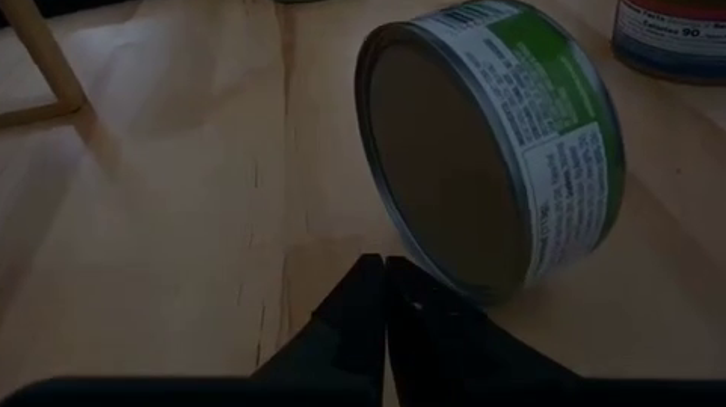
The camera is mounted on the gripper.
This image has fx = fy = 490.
<question>Q: distance between the green label at pixel <551, 71> and point <100, 303> in inches? Round it.</question>
<answer>About 7 in.</answer>
<question>Q: distance between point <210, 315> and point <97, 220> in inches? Round it.</question>
<answer>About 3 in.</answer>
<question>Q: distance between point <516, 110> and point <628, 76> in inches? Round it.</question>
<answer>About 7 in.</answer>
